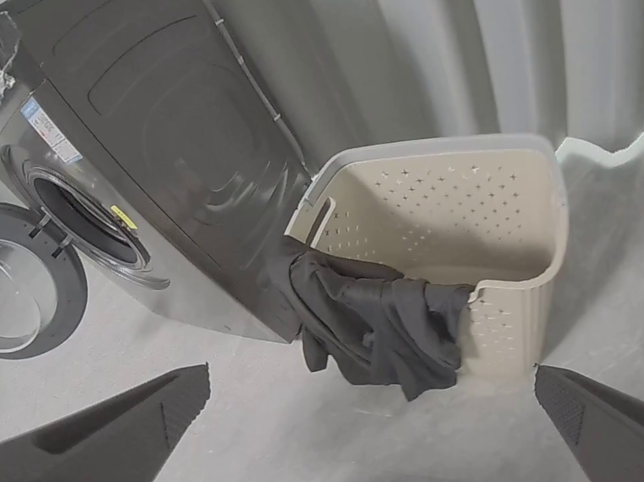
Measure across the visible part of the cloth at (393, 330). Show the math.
True size ≈ 23.9 cm
Opposite edges: (291, 303), (457, 347)
Size in the image = √((457 − 291)² + (347 − 303)²) = 172 px
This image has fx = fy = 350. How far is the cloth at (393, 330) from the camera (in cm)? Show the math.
Depth = focal length × true size ÷ size in the image = 350 × 23.9 ÷ 172 = 48.6 cm
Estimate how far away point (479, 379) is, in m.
0.590
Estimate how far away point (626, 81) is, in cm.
66.9
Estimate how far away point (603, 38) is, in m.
0.626
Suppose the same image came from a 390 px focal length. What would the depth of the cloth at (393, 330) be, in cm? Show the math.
Depth = focal length × true size ÷ size in the image = 390 × 23.9 ÷ 172 = 54.2 cm
